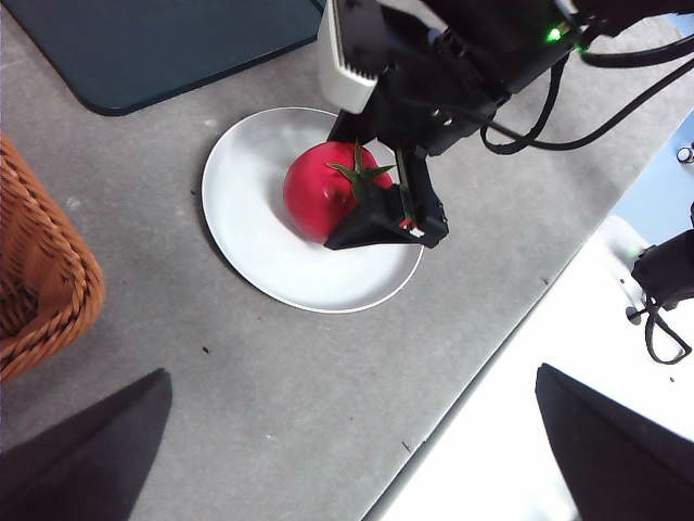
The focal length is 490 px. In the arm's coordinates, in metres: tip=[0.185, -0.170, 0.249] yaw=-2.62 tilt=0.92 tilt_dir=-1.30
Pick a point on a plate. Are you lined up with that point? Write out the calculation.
Plate: pixel (248, 228)
Spot straight below the gripper: (244, 480)
Gap right in the picture ≈ -0.018 m
Gap up in the picture ≈ 0.177 m
Picture right, in the arm's axes = (cos(yaw), sin(yaw)) = (cos(-2.62), sin(-2.62)) = (-0.867, -0.498)
Picture up, in the arm's axes = (-sin(yaw), cos(yaw)) = (0.498, -0.867)
Move = gap right · picture right + gap up · picture up = -0.018 · (-0.867, -0.498) + 0.177 · (0.498, -0.867) = (0.104, -0.144) m
New position = tip + move = (0.185, -0.170) + (0.104, -0.144) = (0.289, -0.314) m
Length of the move = √(0.104² + (-0.144)²) = 0.178 m
Lined up (within 0.02 m)? 0.178 ≥ 0.02, so no
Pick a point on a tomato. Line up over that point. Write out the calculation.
Tomato: pixel (315, 190)
Spot straight below the gripper: (244, 480)
Gap right in the picture ≈ 0.022 m
Gap up in the picture ≈ 0.186 m
Picture right, in the arm's axes = (cos(yaw), sin(yaw)) = (cos(-2.62), sin(-2.62)) = (-0.867, -0.498)
Picture up, in the arm's axes = (-sin(yaw), cos(yaw)) = (0.498, -0.867)
Move = gap right · picture right + gap up · picture up = 0.022 · (-0.867, -0.498) + 0.186 · (0.498, -0.867) = (0.074, -0.172) m
New position = tip + move = (0.185, -0.170) + (0.074, -0.172) = (0.259, -0.342) m
Length of the move = √(0.074² + (-0.172)²) = 0.187 m
Lined up already (within 0.02 m)? 0.187 ≥ 0.02, so no
